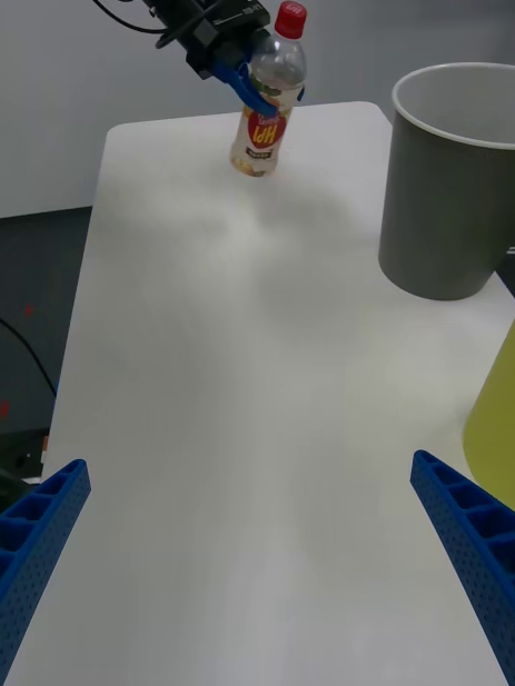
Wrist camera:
Query: What is the distance between the camera and the surface at <312, 266>? Give it in inches.
Result: 24.2
Query: For the log: distance between the green bin at <504, 417> and the surface at <77, 331>? Give it in inches.
Result: 18.0
Query: camera to the surface at <154, 77> longer than camera to the plastic bottle? (Y/N)
Result: Y.
Query: Estimate depth: the gray bin. Give it in inches.
Result: 18.3
